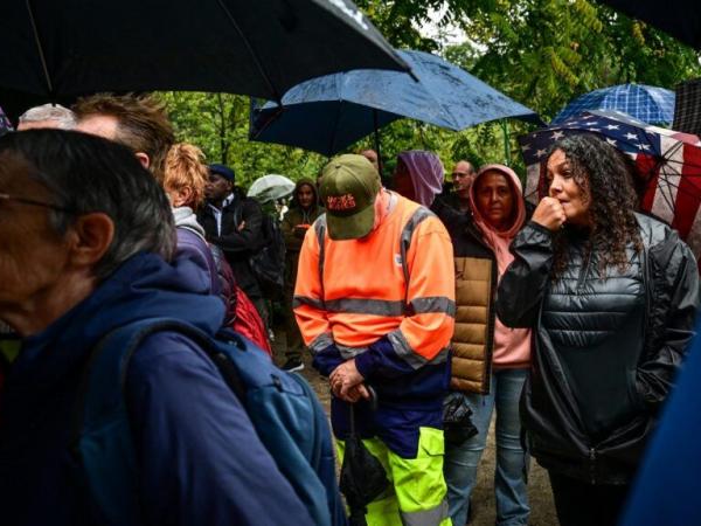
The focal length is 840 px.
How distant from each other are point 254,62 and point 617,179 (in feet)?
5.22

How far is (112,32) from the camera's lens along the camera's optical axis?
257cm

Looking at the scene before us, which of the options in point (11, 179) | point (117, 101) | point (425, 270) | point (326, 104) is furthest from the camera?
point (326, 104)

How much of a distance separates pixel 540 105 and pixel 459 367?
5.10 meters

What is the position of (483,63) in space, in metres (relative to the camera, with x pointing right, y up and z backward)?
(1.21, 1.82, -7.74)

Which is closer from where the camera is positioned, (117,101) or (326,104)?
(117,101)

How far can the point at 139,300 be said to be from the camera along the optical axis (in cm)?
146

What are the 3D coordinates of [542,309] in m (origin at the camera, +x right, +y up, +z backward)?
(0.74, -0.18, -3.28)

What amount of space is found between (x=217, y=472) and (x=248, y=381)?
0.20 meters

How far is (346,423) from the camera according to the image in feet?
13.1

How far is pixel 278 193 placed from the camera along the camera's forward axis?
444 inches

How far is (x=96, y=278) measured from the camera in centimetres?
160

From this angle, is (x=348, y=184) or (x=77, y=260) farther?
(x=348, y=184)

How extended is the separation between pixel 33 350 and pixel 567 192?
7.71ft

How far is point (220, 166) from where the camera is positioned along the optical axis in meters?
8.21

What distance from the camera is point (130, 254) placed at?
1.60m

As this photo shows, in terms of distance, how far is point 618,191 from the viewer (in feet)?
10.6

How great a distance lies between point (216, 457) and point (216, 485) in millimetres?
43

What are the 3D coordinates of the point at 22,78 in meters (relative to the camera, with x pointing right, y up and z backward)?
(-1.11, 0.62, -2.85)

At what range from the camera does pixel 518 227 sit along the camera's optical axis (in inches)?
181

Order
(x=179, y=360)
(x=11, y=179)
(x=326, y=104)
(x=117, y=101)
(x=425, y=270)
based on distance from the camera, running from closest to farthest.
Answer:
(x=179, y=360) < (x=11, y=179) < (x=117, y=101) < (x=425, y=270) < (x=326, y=104)

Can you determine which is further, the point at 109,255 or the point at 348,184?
the point at 348,184

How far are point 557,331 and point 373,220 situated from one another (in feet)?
3.34
